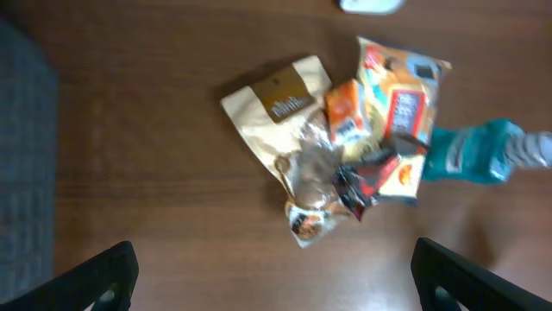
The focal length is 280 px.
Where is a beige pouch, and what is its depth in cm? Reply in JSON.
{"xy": [278, 105], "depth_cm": 36.4}
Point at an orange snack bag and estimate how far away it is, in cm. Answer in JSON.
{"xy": [401, 103], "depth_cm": 37.4}
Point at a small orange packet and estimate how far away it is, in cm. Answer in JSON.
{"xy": [346, 120], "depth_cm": 35.9}
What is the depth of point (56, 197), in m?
0.353
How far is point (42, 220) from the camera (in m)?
0.327
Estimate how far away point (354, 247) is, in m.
0.409
